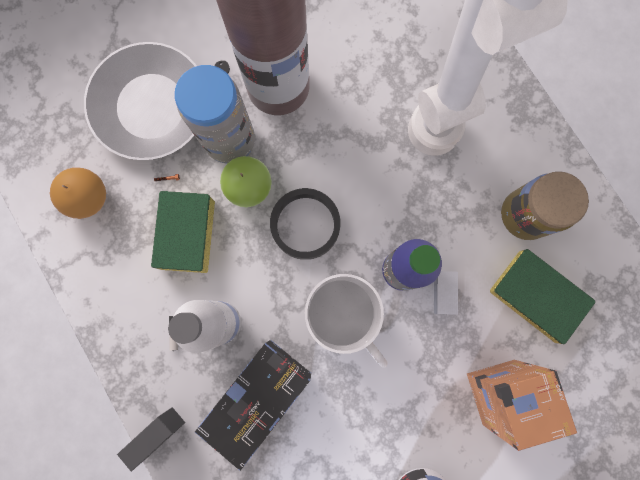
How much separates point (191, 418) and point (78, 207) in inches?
11.92

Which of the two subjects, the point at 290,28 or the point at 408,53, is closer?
the point at 290,28

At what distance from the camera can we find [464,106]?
578 mm

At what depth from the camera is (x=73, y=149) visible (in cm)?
70.2

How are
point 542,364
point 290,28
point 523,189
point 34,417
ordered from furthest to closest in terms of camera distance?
point 34,417 > point 542,364 > point 523,189 > point 290,28

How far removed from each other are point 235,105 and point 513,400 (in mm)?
436

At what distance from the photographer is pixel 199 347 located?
531 mm

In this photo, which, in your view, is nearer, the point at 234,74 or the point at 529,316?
the point at 529,316

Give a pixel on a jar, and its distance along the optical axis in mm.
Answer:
(545, 206), 587 mm

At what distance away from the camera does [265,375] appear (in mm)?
591

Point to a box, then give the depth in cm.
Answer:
(151, 438), 59.3 cm

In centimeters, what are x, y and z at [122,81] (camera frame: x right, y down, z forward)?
(-27.4, -22.0, 70.8)

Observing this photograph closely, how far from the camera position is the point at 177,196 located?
654 millimetres

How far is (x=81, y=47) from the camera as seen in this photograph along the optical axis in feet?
2.368

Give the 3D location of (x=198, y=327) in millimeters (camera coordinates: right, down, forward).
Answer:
(-117, 84, 493)

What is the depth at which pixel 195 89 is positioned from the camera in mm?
552

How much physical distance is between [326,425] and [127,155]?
0.437 metres

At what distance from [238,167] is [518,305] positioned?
0.394 m

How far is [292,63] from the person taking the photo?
22.76 inches
